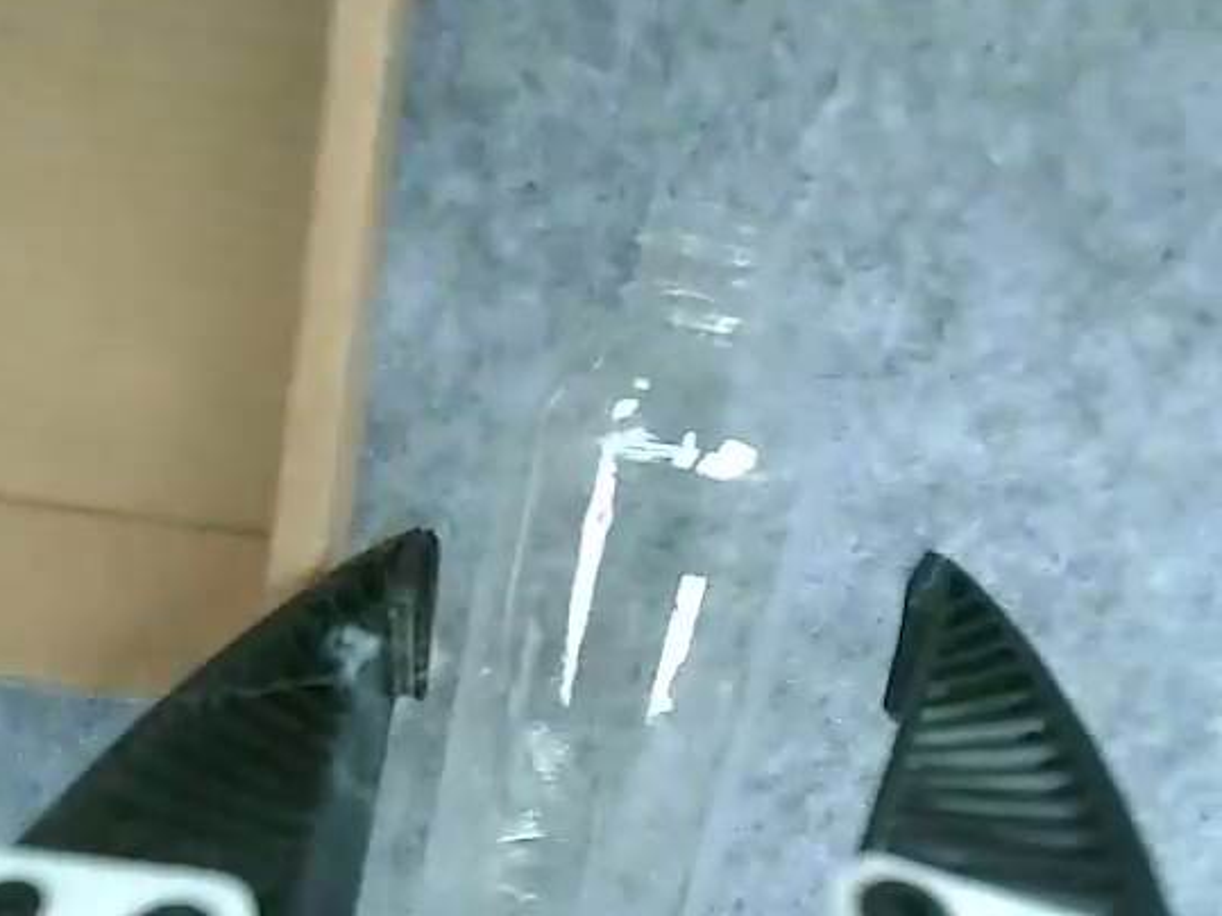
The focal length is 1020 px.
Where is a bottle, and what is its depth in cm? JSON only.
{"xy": [611, 688], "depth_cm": 16.5}
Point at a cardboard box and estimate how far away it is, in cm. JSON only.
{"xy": [85, 78], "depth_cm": 13.9}
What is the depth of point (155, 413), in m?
0.152
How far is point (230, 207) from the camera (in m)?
0.143
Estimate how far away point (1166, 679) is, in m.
0.162
